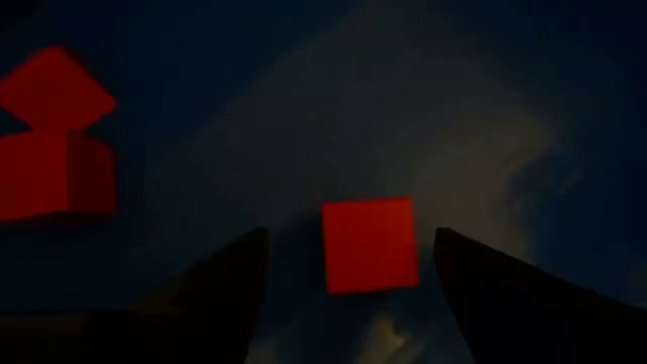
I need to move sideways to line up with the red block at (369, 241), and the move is 4 mm to the right.
